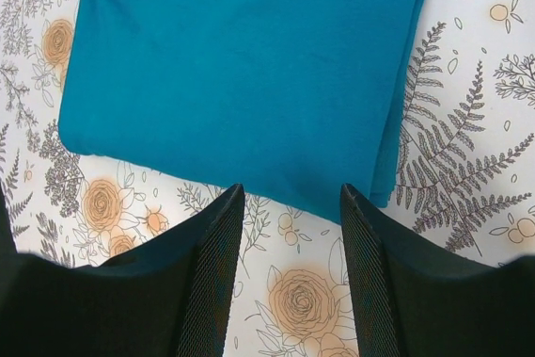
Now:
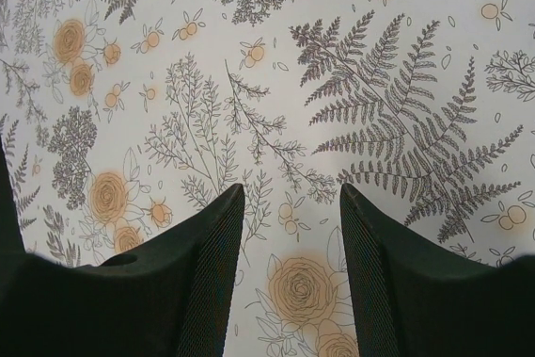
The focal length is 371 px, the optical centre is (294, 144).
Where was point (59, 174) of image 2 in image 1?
[52, 181]
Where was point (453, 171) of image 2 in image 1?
[460, 182]
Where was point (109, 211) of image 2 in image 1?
[104, 219]
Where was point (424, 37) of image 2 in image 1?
[429, 39]
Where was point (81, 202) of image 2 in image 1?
[74, 210]
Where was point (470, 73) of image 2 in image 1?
[478, 78]
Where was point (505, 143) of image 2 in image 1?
[515, 153]
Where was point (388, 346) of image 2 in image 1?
on the gripper
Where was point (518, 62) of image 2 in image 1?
[529, 67]
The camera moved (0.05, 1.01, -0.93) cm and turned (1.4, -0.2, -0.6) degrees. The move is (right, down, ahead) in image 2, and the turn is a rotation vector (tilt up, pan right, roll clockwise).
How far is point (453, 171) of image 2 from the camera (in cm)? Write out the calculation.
In image 1: (460, 182)
Lens distortion: small
Corrected for the turn = (460, 182) rotated by (-1.4, 0.2, 0.6) degrees = (462, 193)
Shift in y = 193 - 171 = 22 px
Pixels from centre = 193 - 144 = 49 px
Depth = (focal length × move down - pixels from centre × move ahead) / shift = (371 × 1.01 - 49 × (-0.93)) / 22 = (374.71 - (-45.57)) / 22 = 420.28 / 22 = 19.1 cm
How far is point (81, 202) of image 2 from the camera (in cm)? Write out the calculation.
In image 1: (74, 210)
Lens distortion: small
Corrected for the turn = (74, 210) rotated by (-1.4, 0.2, 0.6) degrees = (74, 217)
Shift in y = 217 - 202 = 15 px
Pixels from centre = 217 - 144 = 73 px
Depth = (focal length × move down - pixels from centre × move ahead) / shift = (371 × 1.01 - 73 × (-0.93)) / 15 = (374.71 - (-67.89)) / 15 = 442.6 / 15 = 29.5 cm
